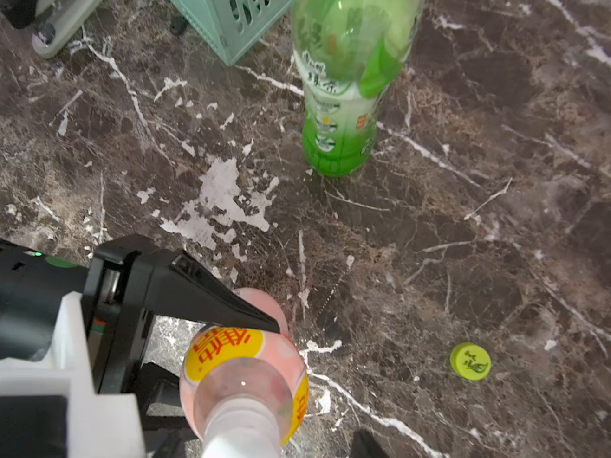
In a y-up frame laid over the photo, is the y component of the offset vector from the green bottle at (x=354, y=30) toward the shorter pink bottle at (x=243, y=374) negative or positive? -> negative
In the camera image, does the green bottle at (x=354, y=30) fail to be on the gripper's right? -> no
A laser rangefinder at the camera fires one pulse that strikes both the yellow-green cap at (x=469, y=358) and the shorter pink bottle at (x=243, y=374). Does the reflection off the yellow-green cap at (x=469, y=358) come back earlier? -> no
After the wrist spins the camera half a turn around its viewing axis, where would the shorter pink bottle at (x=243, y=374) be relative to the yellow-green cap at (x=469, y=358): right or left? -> right
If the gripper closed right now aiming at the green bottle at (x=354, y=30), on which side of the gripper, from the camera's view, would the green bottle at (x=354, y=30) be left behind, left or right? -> right
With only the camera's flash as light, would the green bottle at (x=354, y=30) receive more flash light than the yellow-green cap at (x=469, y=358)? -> yes
